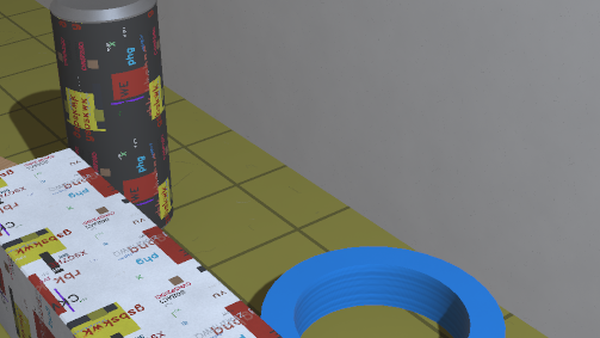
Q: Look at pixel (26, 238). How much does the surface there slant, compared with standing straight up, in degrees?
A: About 90°.
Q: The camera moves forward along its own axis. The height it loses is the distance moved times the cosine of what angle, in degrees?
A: About 60°.
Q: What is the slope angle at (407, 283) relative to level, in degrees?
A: About 90°.
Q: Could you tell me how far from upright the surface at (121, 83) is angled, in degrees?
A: About 0°.
